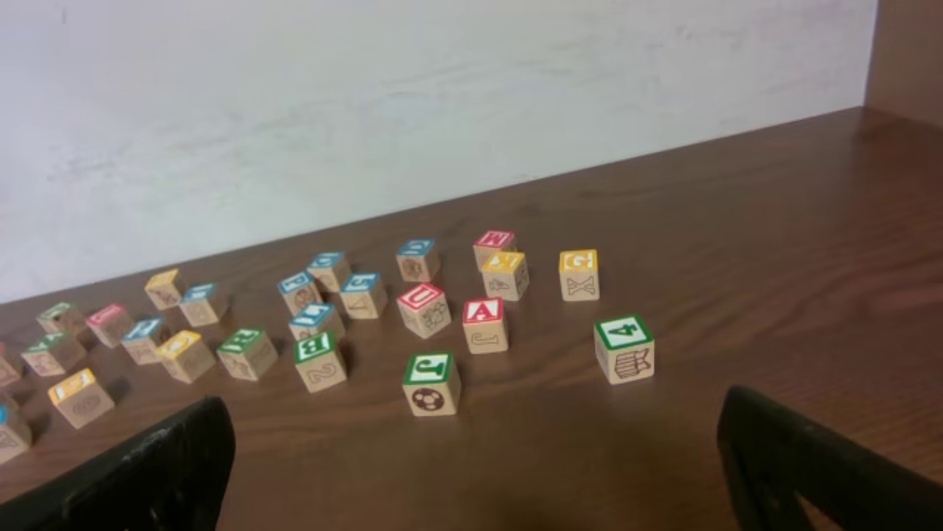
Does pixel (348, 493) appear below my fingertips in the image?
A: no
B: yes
B
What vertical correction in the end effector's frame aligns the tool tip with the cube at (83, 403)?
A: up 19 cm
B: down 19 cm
B
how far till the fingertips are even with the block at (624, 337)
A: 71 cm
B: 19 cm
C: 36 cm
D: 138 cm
B
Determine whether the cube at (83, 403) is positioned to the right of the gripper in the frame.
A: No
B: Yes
A
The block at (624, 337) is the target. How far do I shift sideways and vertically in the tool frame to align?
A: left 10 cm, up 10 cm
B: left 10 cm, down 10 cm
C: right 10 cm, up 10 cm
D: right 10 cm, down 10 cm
D
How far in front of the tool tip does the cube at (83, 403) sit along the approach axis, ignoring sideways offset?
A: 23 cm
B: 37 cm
A
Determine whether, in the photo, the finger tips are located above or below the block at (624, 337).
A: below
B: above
A
